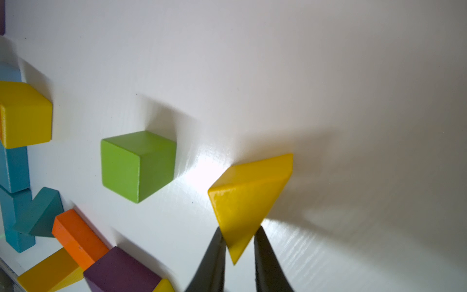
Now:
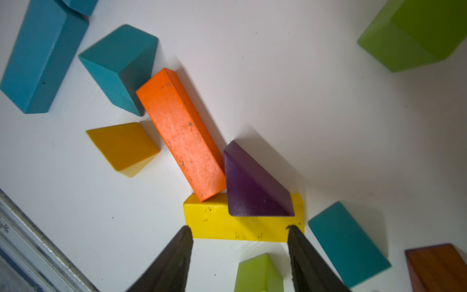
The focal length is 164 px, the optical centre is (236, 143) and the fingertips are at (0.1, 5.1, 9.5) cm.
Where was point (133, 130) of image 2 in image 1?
[57, 256]
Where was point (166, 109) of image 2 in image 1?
[66, 240]
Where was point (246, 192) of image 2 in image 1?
out of view
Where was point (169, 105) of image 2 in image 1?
[66, 238]
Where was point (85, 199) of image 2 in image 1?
out of view
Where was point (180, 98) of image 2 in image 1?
[68, 232]
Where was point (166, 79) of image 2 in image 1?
[59, 223]
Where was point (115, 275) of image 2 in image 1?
out of view
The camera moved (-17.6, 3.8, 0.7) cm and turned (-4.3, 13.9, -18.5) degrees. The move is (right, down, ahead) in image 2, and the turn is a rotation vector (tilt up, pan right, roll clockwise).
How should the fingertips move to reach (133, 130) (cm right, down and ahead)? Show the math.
In image 1: (57, 256)
Lens distortion: small
With the camera's turn undone = (57, 256) rotated by (4.3, -13.9, 18.5) degrees = (-94, 190)
Parallax in x = -94 - 133 = -227 px
Pixels from centre = -94 - 236 = -330 px
Depth = (focal length · move right - pixels from centre · move ahead) / parallax = (164 · (-17.6) - (-330) · 0.7) / (-227) = (-2886.4 - (-231)) / (-227) = -2655.4 / (-227) = 11.7 cm
Right of the camera = (x - centre x) · depth / focal length = (133 - 236) · 11.7 / 164 = -7.3 cm
Down from the camera = (y - centre y) · depth / focal length = (130 - 143) · 11.7 / 164 = -0.9 cm
Offset = (right, down, depth) - fingertips = (-7.3, -0.9, 11.7) - (0.1, 5.1, 9.5) = (-7.4, -6.0, 2.2) cm
Would closing now pinch that exact spot? no
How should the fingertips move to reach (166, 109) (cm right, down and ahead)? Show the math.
In image 1: (66, 240)
Lens distortion: small
With the camera's turn undone = (66, 240) rotated by (4.3, -13.9, 18.5) degrees = (-71, 173)
Parallax in x = -71 - 166 = -237 px
Pixels from centre = -71 - 236 = -307 px
Depth = (focal length · move right - pixels from centre · move ahead) / parallax = (164 · (-17.6) - (-307) · 0.7) / (-237) = (-2886.4 - (-214.9)) / (-237) = -2671.5 / (-237) = 11.3 cm
Right of the camera ≈ -4.9 cm
Down from the camera ≈ -2.2 cm
Offset = (right, down, depth) - fingertips = (-4.9, -2.2, 11.3) - (0.1, 5.1, 9.5) = (-5.0, -7.3, 1.8) cm
Would closing now pinch that exact spot? no
